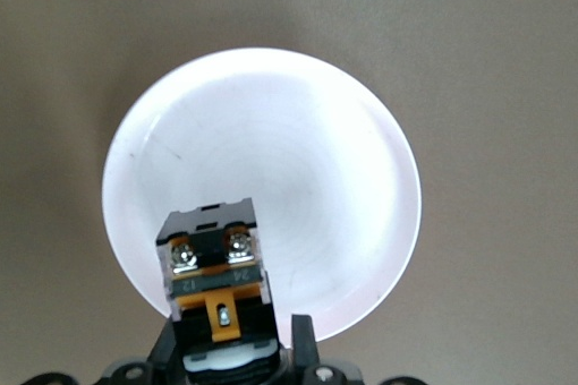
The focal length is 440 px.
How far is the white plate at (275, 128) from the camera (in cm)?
25.2
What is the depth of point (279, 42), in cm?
24.4
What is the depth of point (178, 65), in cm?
25.0
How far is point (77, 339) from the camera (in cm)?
30.7
